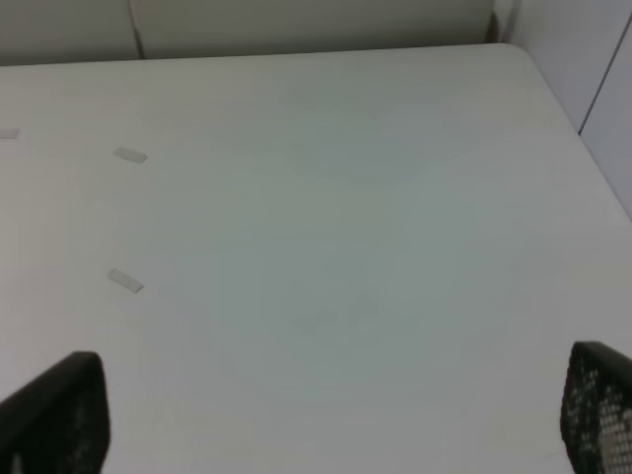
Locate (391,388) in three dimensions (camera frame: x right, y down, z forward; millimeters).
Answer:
(51, 104, 415)

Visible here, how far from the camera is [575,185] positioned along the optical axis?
0.560 metres

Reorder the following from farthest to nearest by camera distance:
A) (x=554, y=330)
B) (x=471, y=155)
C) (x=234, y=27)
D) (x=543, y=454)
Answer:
(x=234, y=27) > (x=471, y=155) > (x=554, y=330) > (x=543, y=454)

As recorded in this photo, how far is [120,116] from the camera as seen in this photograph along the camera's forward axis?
2.009 feet

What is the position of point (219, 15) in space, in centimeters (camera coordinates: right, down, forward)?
(-11.1, -25.3, 68.8)

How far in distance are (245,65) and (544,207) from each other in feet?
1.179

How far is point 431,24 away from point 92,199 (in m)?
0.454

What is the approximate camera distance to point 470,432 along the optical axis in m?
0.396

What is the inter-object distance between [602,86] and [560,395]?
0.308 meters

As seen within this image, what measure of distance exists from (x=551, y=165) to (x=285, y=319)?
0.307 metres

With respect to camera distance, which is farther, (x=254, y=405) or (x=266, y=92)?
(x=266, y=92)

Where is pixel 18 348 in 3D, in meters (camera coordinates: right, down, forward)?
(-0.211, 0.078, 0.429)

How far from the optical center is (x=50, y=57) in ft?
2.285

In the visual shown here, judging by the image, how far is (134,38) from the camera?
69.2cm

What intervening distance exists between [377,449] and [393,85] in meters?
0.414

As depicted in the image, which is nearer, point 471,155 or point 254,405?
point 254,405

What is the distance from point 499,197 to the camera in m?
0.547

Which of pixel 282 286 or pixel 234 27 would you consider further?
pixel 234 27

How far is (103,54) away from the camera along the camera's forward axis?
27.65 inches

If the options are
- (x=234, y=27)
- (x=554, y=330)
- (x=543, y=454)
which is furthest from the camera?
(x=234, y=27)

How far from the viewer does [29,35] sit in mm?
671

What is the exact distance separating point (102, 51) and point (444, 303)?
19.48 inches

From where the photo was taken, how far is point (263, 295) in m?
0.465
